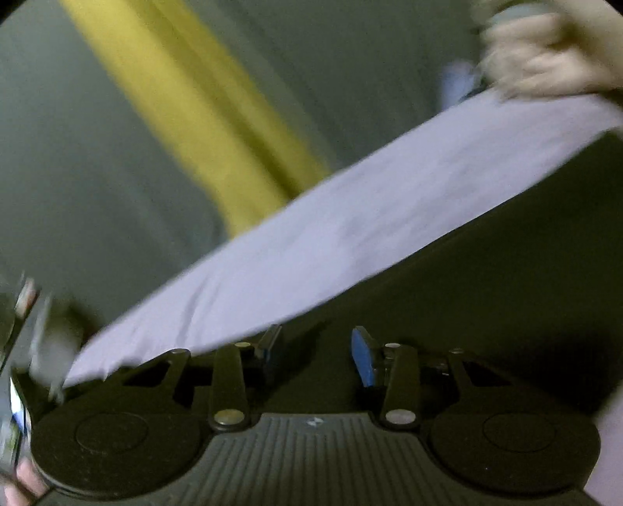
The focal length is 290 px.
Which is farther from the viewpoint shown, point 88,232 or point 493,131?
point 88,232

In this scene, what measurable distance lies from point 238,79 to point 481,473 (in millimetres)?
1061

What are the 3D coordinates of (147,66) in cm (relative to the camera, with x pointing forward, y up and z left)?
(66.6, 66.2, 55.7)

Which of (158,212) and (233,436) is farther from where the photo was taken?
(158,212)

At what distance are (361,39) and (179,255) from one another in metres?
1.146

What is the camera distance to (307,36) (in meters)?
0.744

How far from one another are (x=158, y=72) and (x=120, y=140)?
306 millimetres

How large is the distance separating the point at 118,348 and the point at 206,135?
2.318 feet

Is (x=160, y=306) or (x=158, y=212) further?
(x=158, y=212)

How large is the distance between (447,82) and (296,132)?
24.94 inches

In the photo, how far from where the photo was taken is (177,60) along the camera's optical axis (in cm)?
68.6

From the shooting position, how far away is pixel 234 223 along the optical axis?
104.6cm

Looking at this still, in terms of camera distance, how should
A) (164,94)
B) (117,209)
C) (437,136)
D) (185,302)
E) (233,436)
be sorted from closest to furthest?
(233,436) → (437,136) → (185,302) → (164,94) → (117,209)

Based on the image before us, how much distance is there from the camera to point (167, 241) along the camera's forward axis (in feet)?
3.751

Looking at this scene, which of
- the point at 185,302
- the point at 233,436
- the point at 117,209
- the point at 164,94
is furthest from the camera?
the point at 117,209

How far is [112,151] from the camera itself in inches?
33.61

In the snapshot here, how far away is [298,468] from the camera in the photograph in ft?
0.141

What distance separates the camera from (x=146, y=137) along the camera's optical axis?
83.2cm

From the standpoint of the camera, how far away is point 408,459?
0.044 m

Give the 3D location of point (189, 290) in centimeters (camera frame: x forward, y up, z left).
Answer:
(51.6, -4.7, 24.2)

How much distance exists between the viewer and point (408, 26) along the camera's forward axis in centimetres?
74.1

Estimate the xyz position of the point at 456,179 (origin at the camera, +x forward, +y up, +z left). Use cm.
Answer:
(29.5, 10.0, -16.1)

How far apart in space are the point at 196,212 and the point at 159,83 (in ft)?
1.684
